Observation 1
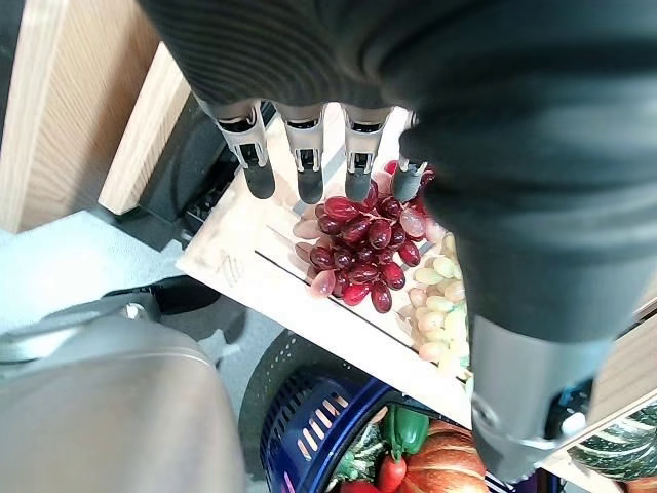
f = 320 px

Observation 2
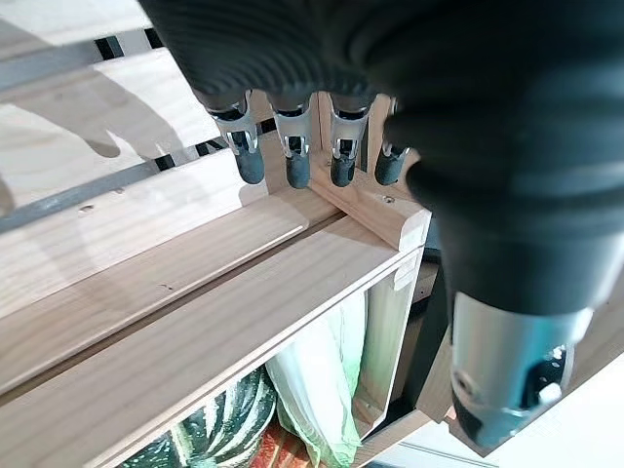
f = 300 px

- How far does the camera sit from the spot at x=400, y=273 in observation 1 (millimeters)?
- Looks like 285 mm.
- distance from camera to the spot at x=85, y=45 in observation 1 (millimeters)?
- 137 mm from the camera.
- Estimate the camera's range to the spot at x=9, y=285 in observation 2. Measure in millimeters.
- Depth: 194 mm.
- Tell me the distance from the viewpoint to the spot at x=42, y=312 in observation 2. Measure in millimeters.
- 213 mm, roughly.
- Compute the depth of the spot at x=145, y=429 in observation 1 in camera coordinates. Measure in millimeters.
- Somewhere near 147 mm.
